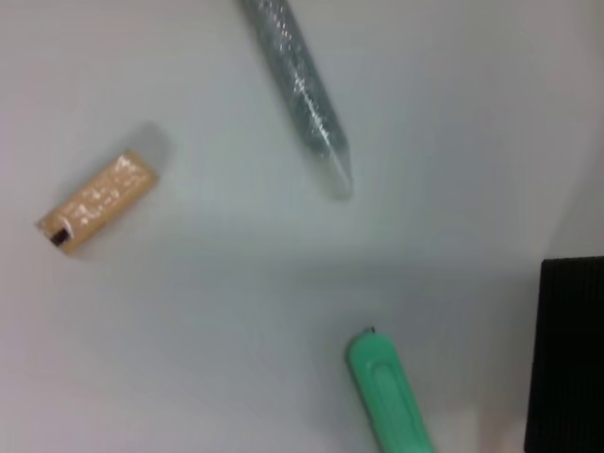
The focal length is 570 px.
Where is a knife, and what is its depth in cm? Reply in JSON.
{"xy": [389, 401], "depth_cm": 18.1}
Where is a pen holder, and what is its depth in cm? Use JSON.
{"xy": [566, 359], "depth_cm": 19.3}
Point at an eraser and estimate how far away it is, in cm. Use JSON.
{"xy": [95, 202], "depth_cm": 15.2}
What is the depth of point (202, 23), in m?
0.186
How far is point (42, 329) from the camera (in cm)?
16.4
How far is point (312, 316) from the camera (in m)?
0.187
